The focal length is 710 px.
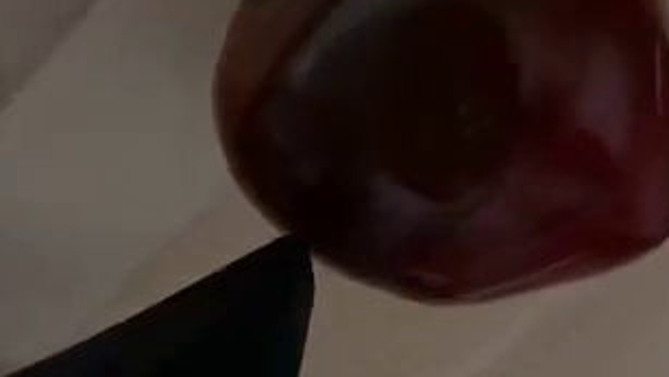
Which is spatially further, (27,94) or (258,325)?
(27,94)

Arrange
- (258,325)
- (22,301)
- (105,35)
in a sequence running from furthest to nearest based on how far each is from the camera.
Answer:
1. (22,301)
2. (105,35)
3. (258,325)

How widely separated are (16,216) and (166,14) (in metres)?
0.062

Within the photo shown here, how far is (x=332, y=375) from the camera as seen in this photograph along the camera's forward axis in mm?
208

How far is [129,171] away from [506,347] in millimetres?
114

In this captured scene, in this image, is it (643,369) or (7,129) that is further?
(643,369)

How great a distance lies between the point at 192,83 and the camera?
0.560ft

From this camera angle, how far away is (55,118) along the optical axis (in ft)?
0.571

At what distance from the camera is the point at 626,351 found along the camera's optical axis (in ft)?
0.687

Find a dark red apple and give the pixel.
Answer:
(454, 66)

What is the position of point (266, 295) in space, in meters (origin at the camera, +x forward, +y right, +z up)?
(0.090, -0.008, -0.013)

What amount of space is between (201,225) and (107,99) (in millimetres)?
38

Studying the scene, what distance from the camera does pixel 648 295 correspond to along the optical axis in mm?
200

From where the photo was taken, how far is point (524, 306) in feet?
0.658

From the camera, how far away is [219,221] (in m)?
0.186

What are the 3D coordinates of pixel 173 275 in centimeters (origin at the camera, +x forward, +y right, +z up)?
(19.2, -4.0, -2.2)

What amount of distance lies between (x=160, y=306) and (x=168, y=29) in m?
0.096

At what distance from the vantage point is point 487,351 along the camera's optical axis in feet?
0.679
